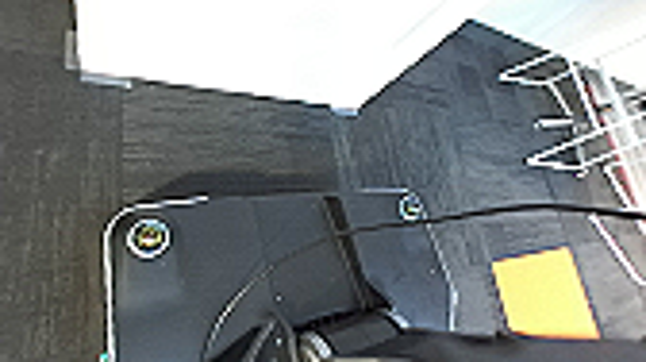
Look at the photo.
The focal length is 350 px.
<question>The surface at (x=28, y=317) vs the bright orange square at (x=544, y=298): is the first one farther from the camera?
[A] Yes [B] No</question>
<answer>[B]</answer>
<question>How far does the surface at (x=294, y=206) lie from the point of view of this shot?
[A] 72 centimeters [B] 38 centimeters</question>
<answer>[A]</answer>
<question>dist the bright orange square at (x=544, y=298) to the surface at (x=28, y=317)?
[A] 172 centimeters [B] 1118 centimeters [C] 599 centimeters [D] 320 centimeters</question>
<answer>[A]</answer>
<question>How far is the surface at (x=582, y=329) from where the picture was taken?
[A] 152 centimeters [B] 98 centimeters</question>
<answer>[A]</answer>
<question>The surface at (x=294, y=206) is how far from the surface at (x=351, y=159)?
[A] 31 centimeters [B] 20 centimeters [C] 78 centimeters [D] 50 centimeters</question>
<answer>[D]</answer>
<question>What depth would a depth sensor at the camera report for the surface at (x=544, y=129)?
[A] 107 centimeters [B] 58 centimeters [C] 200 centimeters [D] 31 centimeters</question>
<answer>[C]</answer>
